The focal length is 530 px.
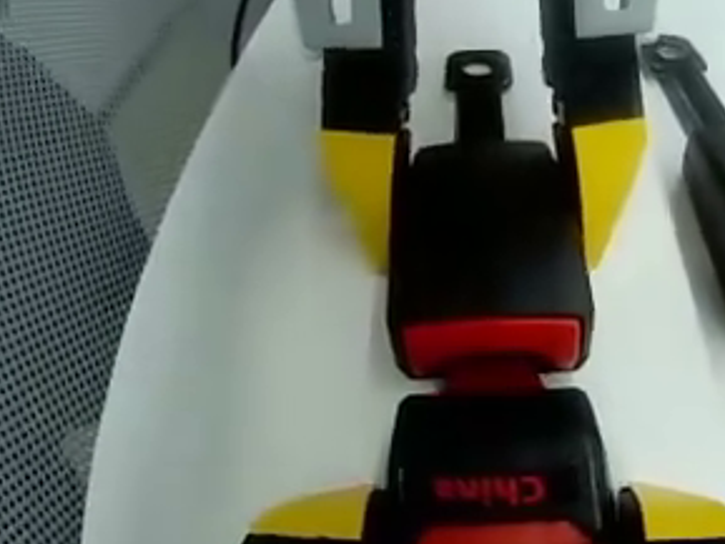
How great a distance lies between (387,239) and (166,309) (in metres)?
0.095

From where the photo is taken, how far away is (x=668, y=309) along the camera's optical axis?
151 mm

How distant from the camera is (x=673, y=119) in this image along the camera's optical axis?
195 millimetres

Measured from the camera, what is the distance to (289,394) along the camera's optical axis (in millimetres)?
163

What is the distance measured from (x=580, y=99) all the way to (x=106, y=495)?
191 millimetres

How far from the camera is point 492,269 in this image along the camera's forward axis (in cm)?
13.0

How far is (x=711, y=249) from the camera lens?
146mm

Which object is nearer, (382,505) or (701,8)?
(382,505)

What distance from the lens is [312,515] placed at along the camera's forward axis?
3.75 inches

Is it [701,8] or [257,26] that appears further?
[257,26]

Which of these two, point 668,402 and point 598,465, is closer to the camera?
point 598,465

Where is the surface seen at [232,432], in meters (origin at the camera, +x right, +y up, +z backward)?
(-0.043, -0.049, -0.159)

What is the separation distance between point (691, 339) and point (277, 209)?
0.522 feet

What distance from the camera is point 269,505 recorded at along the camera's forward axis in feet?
0.470

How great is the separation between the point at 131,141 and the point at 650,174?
0.263 metres

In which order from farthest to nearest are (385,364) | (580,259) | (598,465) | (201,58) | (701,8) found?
(201,58)
(701,8)
(385,364)
(580,259)
(598,465)

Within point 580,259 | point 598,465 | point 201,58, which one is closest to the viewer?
point 598,465

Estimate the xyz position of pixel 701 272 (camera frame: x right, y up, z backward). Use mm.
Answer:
(115, 0, -155)

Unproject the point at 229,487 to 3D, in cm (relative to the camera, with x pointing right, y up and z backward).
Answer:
(-4.3, -6.4, -14.9)

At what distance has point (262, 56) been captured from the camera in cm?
28.4

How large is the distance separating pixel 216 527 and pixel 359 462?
0.161 feet

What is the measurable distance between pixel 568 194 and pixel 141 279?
6.43 inches

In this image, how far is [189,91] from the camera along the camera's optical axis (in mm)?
298
